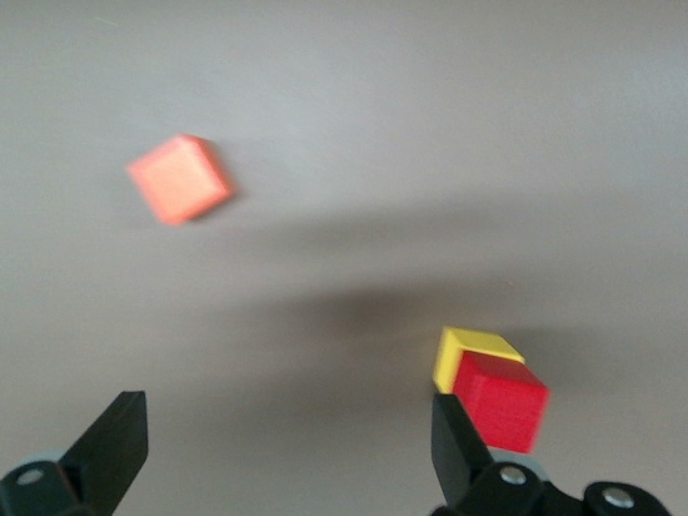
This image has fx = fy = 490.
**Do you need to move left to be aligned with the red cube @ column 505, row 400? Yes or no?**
No

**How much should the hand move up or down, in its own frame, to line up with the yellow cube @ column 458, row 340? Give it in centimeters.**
5.1 cm down

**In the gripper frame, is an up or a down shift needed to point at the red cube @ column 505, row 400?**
Down

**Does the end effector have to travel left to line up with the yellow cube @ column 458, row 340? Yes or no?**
No

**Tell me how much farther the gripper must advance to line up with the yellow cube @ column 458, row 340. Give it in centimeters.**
21.6 cm

